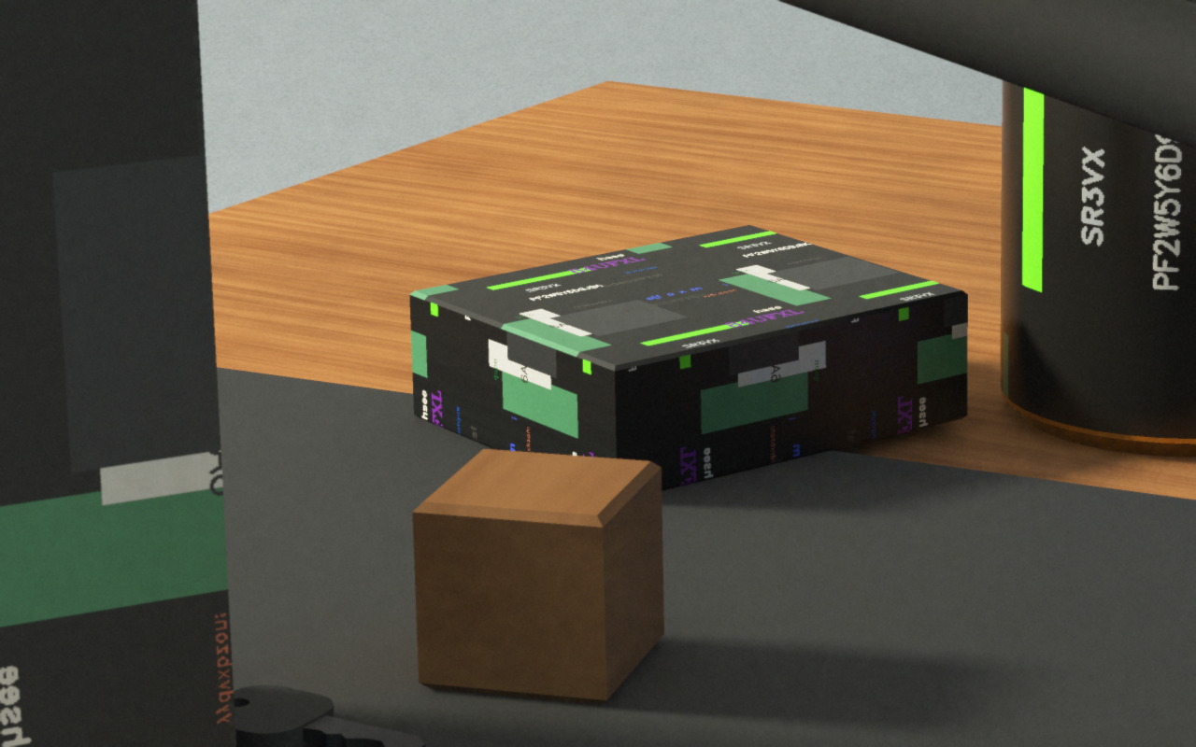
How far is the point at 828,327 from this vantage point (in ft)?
2.456

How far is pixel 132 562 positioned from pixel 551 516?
0.317 ft

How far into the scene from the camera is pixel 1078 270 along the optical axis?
0.751 metres

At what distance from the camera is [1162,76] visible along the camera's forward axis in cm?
61.2

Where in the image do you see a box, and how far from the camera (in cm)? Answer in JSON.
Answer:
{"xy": [691, 354], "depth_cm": 73.1}

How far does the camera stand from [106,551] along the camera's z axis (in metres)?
0.541

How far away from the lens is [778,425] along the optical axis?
2.450 ft

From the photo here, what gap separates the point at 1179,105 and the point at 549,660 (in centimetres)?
13.4

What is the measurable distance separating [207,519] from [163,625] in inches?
0.64

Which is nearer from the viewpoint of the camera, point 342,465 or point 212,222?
point 342,465

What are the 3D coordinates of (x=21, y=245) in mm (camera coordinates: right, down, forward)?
(-78, -17, 525)

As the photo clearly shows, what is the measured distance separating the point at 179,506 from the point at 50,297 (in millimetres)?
37

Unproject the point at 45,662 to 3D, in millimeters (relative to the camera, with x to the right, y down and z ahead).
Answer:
(-77, 40, 541)

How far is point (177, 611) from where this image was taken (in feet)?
1.797

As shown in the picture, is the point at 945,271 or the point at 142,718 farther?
the point at 945,271

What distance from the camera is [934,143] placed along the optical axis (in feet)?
3.361

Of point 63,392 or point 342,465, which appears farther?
point 342,465

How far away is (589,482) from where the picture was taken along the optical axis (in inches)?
25.01
